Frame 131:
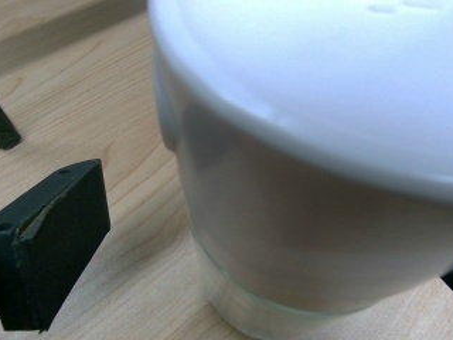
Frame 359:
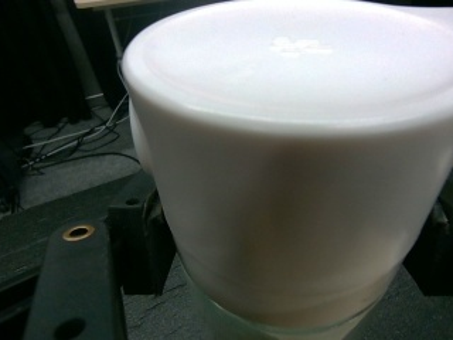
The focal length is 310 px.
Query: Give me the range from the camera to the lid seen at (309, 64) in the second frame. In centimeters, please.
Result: 6.2
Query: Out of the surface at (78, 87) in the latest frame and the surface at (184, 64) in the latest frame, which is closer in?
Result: surface at (184, 64) in the latest frame
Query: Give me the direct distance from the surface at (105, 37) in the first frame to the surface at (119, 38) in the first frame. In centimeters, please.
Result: 1.1
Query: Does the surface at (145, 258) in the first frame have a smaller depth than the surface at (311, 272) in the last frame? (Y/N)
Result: N.
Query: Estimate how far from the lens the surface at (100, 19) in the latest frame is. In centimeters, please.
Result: 192.3
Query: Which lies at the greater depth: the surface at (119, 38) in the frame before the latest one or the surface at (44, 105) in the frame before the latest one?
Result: surface at (119, 38) in the frame before the latest one
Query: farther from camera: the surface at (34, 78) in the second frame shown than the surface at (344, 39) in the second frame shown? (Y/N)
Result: Y.
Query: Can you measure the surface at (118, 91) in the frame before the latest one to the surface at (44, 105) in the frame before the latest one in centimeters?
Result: 4.5
